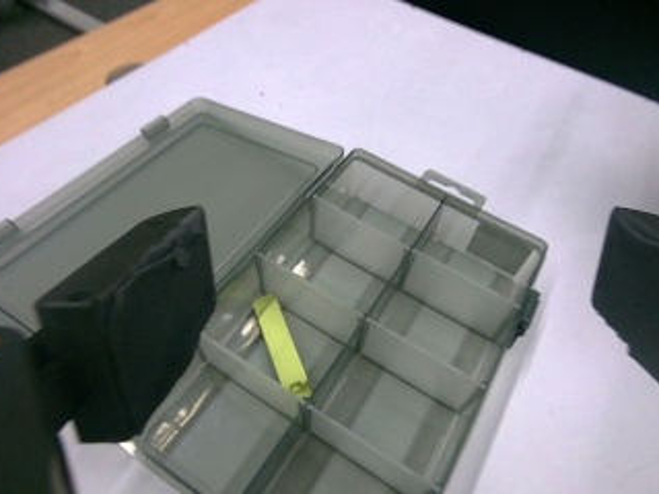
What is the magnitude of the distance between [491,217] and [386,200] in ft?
0.225

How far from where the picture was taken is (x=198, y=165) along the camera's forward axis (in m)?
0.312

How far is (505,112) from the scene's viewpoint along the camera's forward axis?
1.220 ft

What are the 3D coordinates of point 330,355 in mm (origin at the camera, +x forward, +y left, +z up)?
(239, -1, -58)

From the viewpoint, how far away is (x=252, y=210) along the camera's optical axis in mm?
290

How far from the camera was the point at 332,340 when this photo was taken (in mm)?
244

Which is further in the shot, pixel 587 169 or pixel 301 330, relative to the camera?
pixel 587 169

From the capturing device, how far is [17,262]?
26.2 cm

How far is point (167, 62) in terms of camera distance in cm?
38.3

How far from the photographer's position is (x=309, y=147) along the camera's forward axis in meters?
0.297

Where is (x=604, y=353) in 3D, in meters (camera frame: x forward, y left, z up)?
(0.248, -0.162, -0.063)

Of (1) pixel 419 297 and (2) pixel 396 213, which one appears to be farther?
(2) pixel 396 213

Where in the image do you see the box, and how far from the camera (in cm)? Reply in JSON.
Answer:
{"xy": [400, 309], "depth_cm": 25.9}

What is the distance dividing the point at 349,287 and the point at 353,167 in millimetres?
76

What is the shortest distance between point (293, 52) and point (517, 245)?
27.1cm

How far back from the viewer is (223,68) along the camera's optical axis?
1.259 ft

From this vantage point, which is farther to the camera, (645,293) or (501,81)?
(501,81)

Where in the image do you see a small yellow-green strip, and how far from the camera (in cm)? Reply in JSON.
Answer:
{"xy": [281, 344], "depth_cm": 23.6}

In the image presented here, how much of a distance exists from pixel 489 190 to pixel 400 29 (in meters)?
0.217
